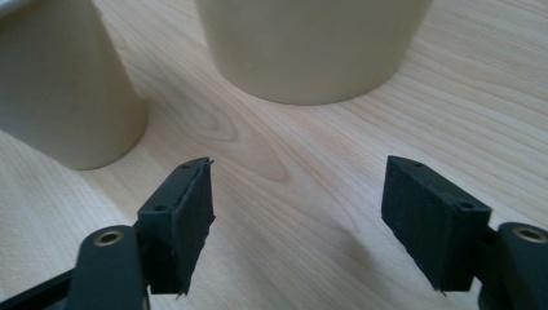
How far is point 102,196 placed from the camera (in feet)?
0.446

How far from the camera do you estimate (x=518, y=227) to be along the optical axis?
0.062 m

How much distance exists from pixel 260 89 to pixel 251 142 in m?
0.032

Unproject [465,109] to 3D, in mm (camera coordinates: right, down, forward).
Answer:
(106, -25, 154)

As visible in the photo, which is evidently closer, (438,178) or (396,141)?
(438,178)

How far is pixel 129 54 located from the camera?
7.69 inches

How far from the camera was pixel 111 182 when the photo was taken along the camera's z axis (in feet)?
0.460

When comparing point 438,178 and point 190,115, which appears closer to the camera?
point 438,178

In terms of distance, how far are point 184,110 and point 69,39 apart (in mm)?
71

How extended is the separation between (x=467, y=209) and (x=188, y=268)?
6.7cm

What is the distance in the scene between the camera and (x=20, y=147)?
0.156 metres

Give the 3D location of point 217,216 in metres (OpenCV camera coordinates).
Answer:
(-0.025, 0.028, 0.128)

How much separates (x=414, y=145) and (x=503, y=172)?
41 mm

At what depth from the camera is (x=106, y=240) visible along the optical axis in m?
0.062

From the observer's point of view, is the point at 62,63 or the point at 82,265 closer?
the point at 82,265

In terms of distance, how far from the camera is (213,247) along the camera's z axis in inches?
4.73

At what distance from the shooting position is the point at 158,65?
0.187 metres

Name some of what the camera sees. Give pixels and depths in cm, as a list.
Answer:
- cup (63, 91): 10.6 cm
